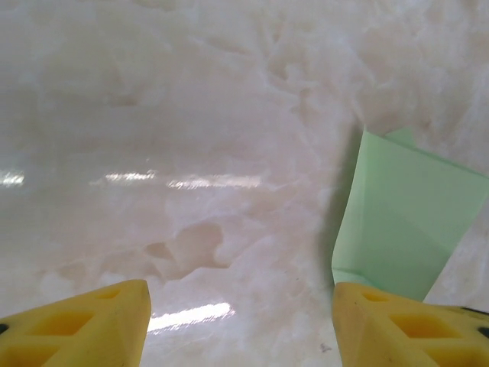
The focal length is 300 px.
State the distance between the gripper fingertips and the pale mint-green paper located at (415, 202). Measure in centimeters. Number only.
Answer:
15.6
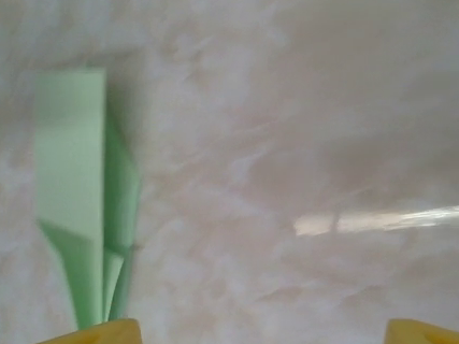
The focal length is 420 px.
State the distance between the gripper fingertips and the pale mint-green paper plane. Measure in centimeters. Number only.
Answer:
20.0
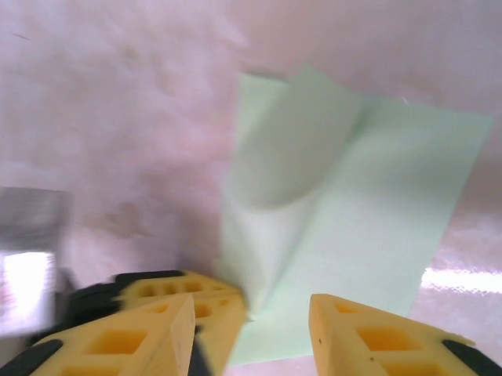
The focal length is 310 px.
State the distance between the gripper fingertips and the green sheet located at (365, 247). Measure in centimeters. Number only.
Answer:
6.1
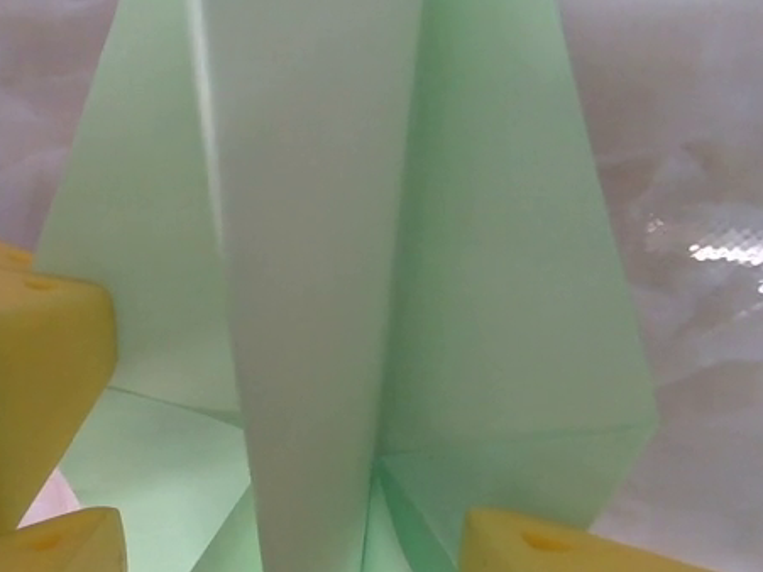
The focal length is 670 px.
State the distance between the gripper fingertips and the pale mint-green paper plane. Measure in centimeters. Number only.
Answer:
4.0
